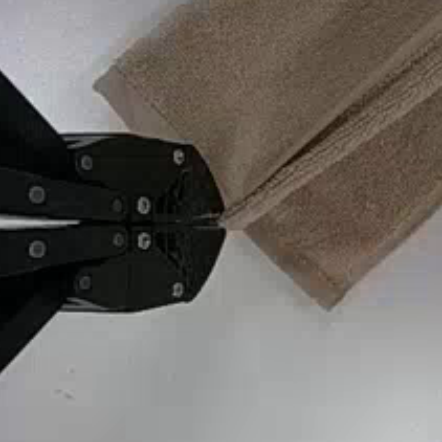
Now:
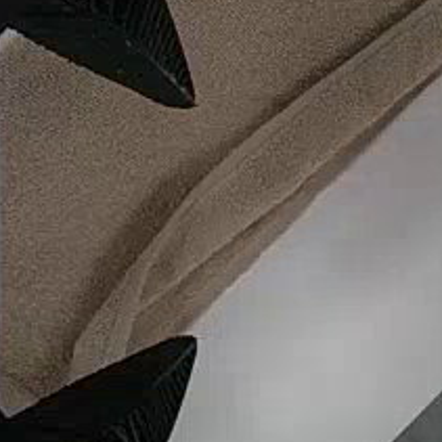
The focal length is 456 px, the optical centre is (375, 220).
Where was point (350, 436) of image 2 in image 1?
out of view
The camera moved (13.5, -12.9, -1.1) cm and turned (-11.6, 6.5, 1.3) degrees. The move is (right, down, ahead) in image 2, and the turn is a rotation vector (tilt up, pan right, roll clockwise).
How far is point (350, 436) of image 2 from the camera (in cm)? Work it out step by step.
Same point in image 1: out of view, so can't triangulate
Estimated depth ≈ 34.1 cm
